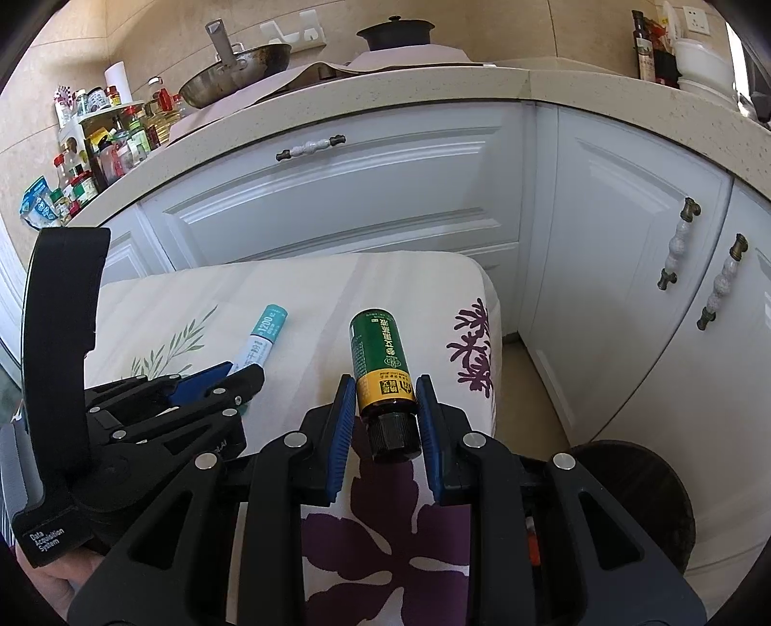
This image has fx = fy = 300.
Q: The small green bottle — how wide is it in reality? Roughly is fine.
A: 2 centimetres, roughly.
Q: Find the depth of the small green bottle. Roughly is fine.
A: 12 centimetres from the camera.
